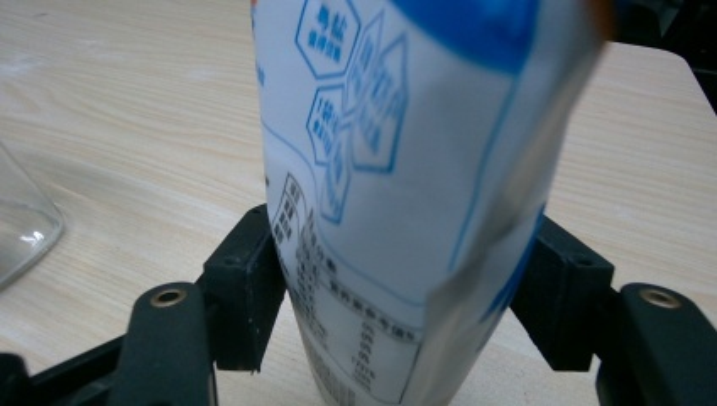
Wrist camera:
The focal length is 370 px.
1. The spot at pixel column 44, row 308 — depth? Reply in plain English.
About 17.0 cm from the camera.
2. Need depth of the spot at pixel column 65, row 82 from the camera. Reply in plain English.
Roughly 31.8 cm.
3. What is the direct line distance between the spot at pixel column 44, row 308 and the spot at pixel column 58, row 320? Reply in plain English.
That's roughly 1.1 cm.
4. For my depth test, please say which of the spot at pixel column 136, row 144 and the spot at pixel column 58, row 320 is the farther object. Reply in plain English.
The spot at pixel column 136, row 144 sits farther back.
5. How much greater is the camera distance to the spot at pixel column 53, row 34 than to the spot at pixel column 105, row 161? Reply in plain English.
It's 14.4 cm deeper.
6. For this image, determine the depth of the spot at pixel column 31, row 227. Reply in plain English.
Roughly 20.1 cm.
